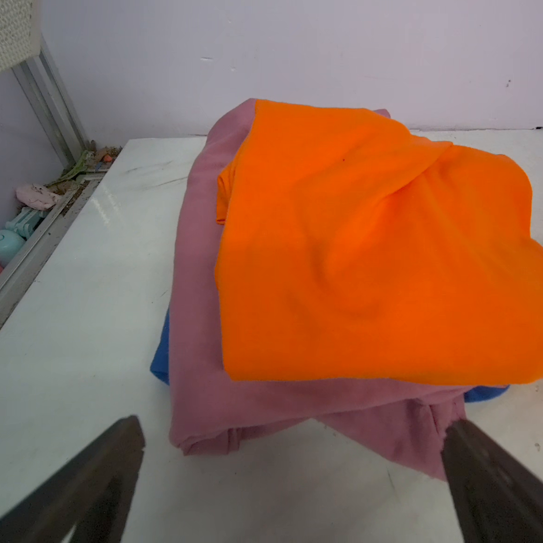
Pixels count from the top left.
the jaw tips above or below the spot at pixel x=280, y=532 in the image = above
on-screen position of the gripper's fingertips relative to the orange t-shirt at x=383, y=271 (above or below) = below
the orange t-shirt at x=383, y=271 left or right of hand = right
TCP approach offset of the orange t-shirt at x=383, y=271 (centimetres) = 5.9
